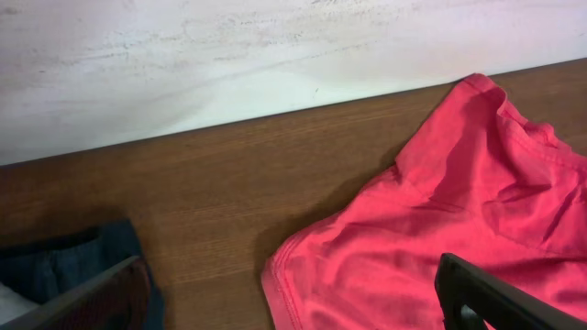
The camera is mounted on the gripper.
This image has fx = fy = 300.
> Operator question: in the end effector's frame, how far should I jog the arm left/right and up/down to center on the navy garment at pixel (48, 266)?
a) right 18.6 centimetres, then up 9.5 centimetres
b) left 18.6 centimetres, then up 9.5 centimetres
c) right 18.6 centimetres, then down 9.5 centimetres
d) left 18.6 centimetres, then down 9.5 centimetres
d
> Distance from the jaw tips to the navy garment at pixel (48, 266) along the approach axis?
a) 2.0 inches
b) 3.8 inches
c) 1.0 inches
b
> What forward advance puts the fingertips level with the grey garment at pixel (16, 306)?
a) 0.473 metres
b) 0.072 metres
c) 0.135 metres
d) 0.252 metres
b
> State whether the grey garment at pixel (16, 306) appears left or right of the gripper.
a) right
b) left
b
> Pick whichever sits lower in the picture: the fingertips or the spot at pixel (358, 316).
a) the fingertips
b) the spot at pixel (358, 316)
b
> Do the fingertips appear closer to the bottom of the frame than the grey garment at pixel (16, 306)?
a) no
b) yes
a
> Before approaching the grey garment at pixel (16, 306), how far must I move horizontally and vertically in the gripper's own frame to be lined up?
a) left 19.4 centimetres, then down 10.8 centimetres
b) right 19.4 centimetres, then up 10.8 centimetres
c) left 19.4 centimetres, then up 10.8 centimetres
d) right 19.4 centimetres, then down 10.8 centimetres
a
